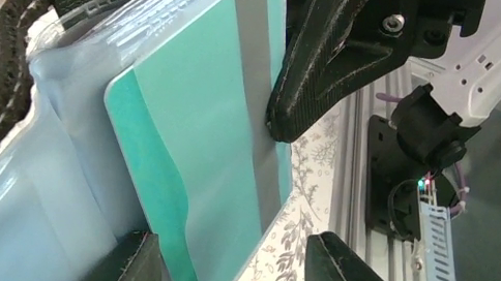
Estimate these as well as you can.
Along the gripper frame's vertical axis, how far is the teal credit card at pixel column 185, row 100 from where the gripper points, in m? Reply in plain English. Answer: The up/down offset of the teal credit card at pixel column 185, row 100 from the tool axis, in the gripper's frame, is 0.033 metres up.
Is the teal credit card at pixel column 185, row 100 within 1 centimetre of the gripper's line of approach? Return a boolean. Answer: False
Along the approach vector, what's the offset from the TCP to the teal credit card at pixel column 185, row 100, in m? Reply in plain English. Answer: To be level with the teal credit card at pixel column 185, row 100, the gripper must still advance 0.008 metres.
